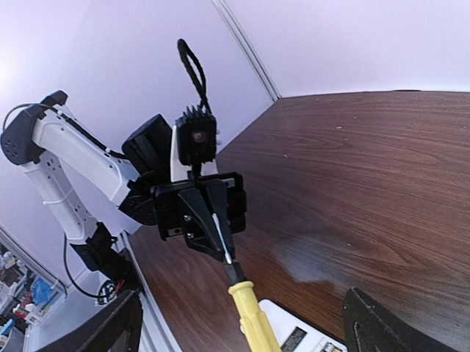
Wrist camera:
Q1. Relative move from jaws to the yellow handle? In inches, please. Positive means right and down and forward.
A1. (0.3, 2.7, 1.5)

